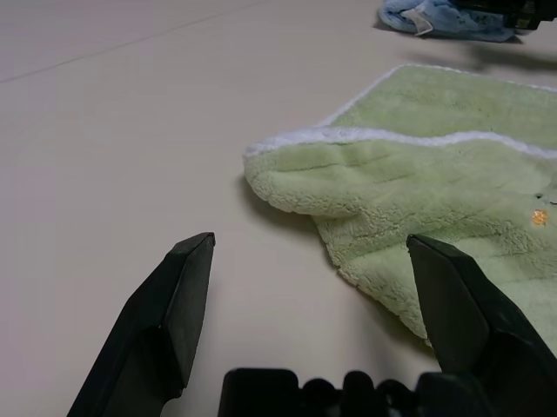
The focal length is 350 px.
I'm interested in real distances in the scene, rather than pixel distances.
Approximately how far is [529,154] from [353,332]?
7.01 inches

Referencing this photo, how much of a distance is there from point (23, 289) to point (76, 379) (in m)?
0.06

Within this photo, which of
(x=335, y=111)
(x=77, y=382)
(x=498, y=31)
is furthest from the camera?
(x=498, y=31)

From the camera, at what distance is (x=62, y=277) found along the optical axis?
0.16 m

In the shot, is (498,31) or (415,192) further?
(498,31)

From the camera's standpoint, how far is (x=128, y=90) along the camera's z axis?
0.922 ft

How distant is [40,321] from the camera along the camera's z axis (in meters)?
0.15

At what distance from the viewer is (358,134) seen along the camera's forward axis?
187mm

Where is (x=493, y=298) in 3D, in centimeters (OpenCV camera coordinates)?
(5.0, 2.1, 8.0)

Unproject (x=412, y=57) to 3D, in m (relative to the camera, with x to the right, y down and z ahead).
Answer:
(0.129, -0.148, 0.328)

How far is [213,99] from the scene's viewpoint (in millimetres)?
273

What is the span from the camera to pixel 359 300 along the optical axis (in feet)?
0.52

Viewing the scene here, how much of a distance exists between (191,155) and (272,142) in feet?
0.22

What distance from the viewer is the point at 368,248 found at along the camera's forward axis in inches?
6.35

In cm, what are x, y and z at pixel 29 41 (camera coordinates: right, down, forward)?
(-25.7, -17.5, 34.8)

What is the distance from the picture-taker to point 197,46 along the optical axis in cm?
34.2

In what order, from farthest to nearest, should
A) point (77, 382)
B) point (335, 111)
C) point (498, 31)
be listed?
point (498, 31)
point (335, 111)
point (77, 382)

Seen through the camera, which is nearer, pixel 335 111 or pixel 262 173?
pixel 262 173

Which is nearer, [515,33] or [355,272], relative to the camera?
[355,272]

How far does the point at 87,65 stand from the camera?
0.31 meters

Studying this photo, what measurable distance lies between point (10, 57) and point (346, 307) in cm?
38.1

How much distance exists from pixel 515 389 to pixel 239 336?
10.1 cm

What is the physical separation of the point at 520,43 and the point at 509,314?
404 mm
